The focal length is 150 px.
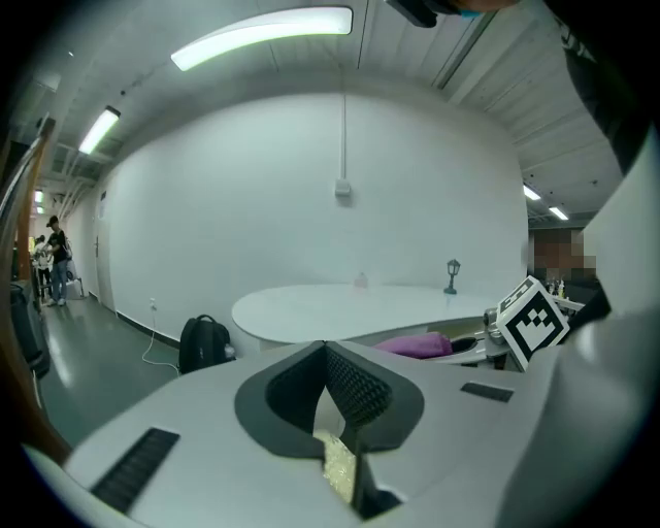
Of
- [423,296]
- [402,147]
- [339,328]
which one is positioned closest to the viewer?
[339,328]

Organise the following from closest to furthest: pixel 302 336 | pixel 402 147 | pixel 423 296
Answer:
pixel 302 336
pixel 423 296
pixel 402 147

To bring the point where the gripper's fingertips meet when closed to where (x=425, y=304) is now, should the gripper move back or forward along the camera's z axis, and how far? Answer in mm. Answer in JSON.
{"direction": "forward", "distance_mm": 461}

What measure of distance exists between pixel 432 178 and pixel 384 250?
0.633 metres

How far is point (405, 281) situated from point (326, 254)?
0.534 metres

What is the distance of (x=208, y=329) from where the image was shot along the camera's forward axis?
30.45 inches

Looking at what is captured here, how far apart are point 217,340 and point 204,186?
108.0cm

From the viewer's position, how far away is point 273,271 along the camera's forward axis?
933 mm

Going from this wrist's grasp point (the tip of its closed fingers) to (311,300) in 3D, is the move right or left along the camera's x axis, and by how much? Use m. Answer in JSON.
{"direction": "left", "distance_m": 0.068}

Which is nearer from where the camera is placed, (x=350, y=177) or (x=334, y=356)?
(x=334, y=356)

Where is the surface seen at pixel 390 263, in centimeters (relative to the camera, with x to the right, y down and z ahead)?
(39.2, 0.3, 92.0)

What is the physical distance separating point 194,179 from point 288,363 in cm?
148.1

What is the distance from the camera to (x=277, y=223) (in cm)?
91.2

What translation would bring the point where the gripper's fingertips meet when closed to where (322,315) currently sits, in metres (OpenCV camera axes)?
(-0.022, 0.110, 0.363)

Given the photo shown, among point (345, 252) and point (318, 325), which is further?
point (345, 252)

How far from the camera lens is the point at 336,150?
870 millimetres

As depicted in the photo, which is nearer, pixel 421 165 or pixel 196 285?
pixel 421 165

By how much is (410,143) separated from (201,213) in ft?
5.171

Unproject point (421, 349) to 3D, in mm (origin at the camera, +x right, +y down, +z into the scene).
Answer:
(130, 119, 178)

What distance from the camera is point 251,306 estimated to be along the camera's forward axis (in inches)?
19.93

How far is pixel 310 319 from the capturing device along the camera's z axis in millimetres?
439

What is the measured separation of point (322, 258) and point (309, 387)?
0.845 m

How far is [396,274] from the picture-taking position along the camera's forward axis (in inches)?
36.39

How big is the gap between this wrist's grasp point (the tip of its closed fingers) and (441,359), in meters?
0.161

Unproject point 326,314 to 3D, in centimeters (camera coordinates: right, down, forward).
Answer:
(-0.2, 16.4, 48.4)

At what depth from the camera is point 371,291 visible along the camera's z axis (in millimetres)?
786

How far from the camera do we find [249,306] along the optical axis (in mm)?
500
